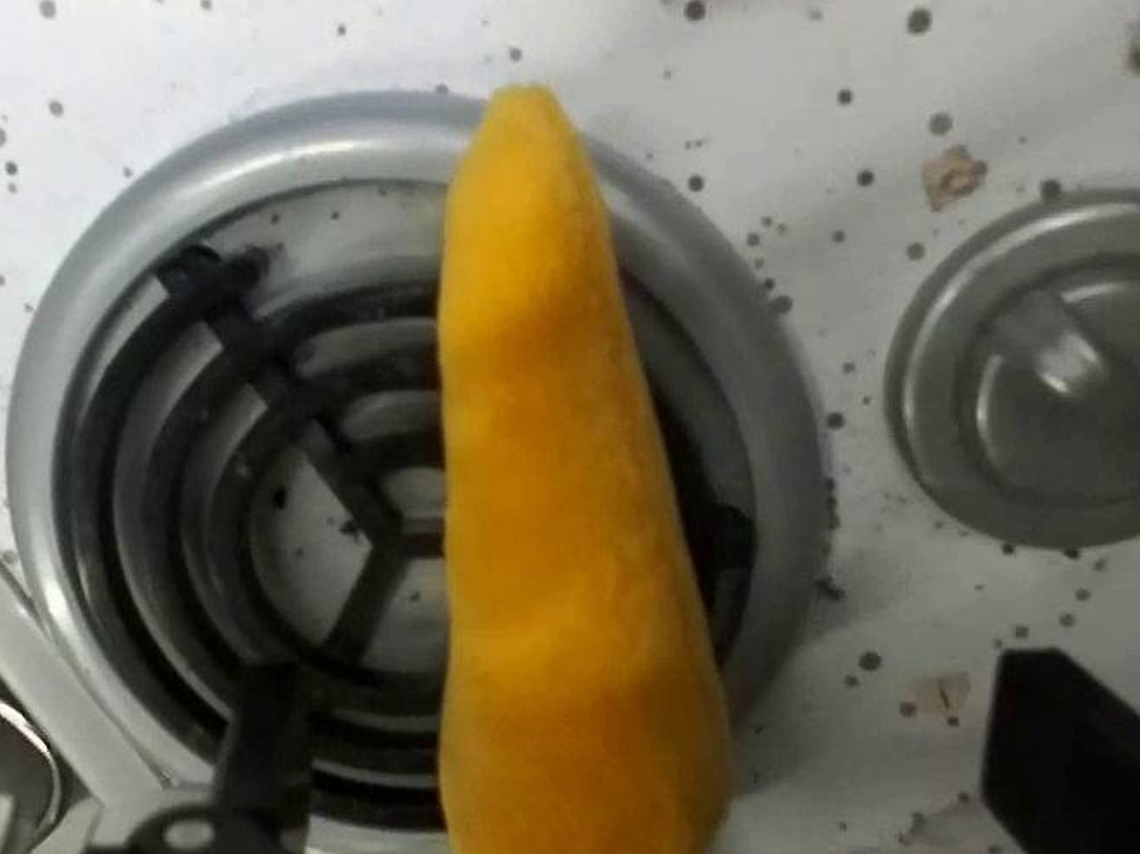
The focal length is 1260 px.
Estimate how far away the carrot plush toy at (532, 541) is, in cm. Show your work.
Actual span ≈ 3.4 cm
Edges: (444, 542), (688, 541)
Span in the image = √((688 − 444)² + (542 − 541)²) = 244 px
Distance = focal length × actual span / span in the image = 1260 × 3.4 / 244 = 17.6 cm
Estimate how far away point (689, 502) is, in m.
0.20
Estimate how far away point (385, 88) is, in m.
0.19
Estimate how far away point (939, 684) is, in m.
0.21
